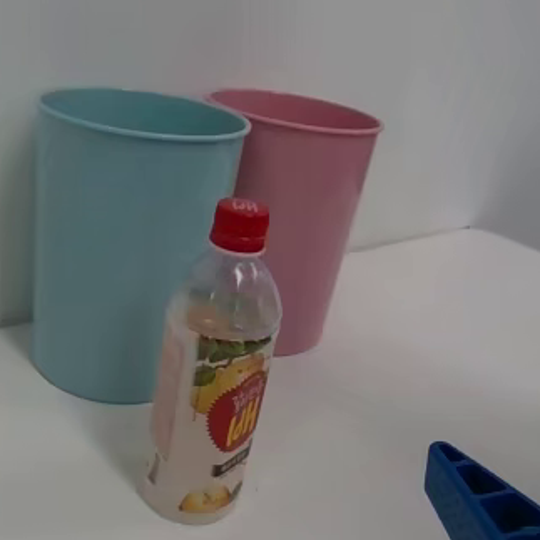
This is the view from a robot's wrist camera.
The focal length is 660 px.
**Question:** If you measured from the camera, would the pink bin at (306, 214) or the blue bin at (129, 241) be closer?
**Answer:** blue bin

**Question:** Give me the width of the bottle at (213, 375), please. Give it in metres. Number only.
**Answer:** 0.066

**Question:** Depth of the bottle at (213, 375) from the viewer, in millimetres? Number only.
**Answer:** 378

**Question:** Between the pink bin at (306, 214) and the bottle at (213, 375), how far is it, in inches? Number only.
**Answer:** 9.3

